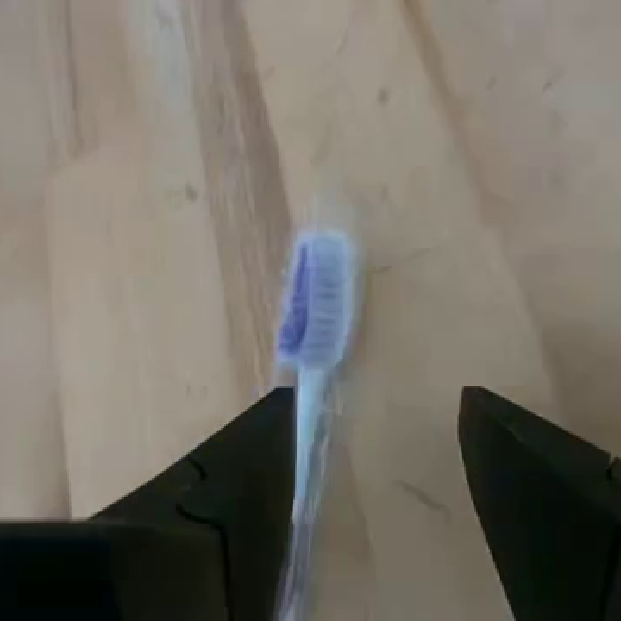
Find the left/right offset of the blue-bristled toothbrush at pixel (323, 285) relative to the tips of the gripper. Just about 0.011 m left.
